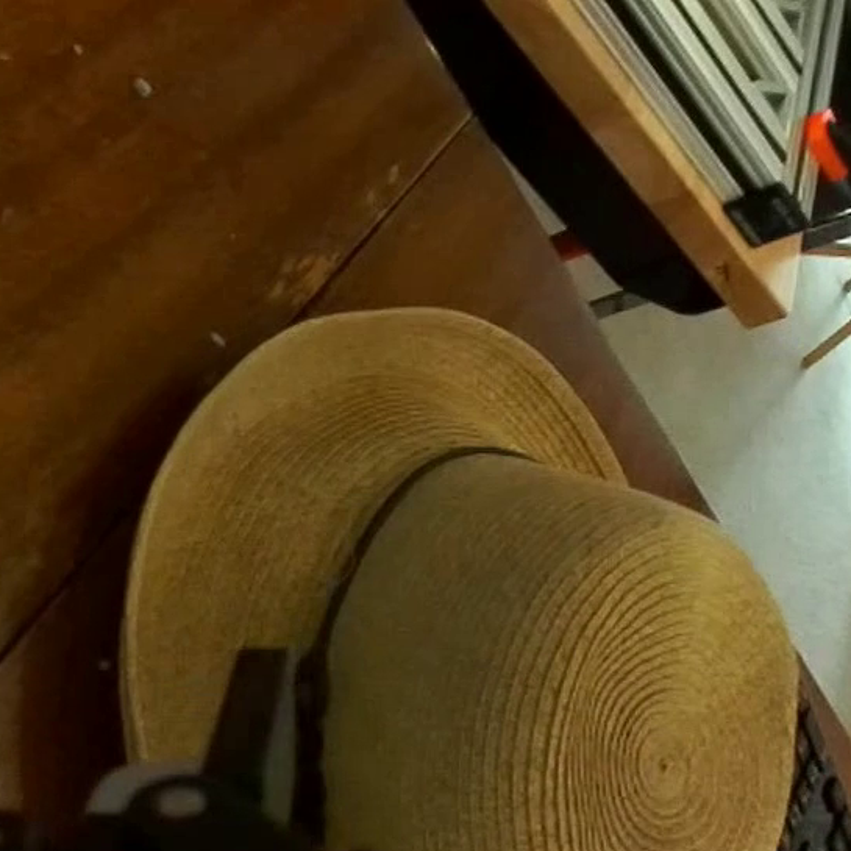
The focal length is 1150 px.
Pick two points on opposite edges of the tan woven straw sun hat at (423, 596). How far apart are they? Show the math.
Physical size ~ 23.4 cm
Edges: (161, 467), (789, 776)
Size in pixels = sqrt((789 - 161)**2 + (776 - 467)**2) = 700 px
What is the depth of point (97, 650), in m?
0.349
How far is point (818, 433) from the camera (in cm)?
258.4
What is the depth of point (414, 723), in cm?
33.9
